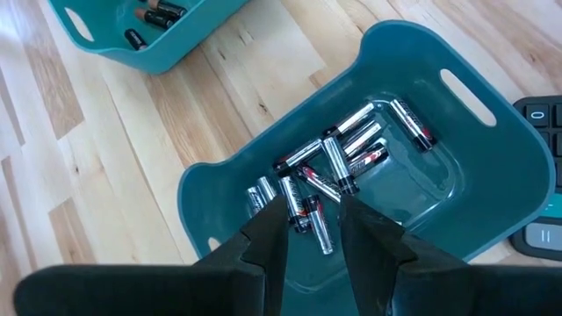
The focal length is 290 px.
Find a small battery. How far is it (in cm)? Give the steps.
Pixel: (313, 204)
Opposite edges: (310, 196), (328, 254)
Span in the image = sqrt((328 - 310)^2 + (254 - 196)^2) = 61 px
True span ≈ 4.9 cm
Depth = focal length * true span / span in the image = 290 * 4.9 / 61 = 23.3 cm
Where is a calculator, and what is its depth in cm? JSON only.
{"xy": [537, 240], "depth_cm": 19.5}
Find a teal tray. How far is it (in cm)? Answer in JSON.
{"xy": [455, 190], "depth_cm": 22.1}
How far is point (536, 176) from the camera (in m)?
0.153
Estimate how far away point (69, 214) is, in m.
0.318
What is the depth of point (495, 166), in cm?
18.5
